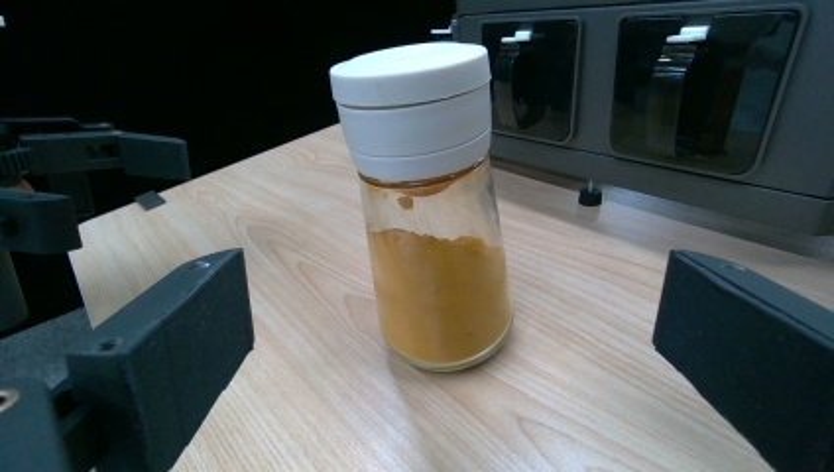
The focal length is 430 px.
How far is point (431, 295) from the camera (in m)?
0.171
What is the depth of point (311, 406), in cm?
18.8
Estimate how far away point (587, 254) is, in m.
0.254
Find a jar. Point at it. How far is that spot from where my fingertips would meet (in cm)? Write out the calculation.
Where the fingertips would meet: pixel (449, 261), depth ~ 11.2 cm
Jar: pixel (410, 89), depth ~ 13.0 cm
Forward = object depth - fingertip depth = 13.0 - 11.2 = 1.8 cm
Right of the fingertips ~ -1.1 cm
Down from the fingertips ~ -5.1 cm
Total distance = sqrt(forward**2 + right**2 + down**2) = sqrt(1.8**2 + (-1.1)**2 + (-5.1)**2) = 5.5 cm
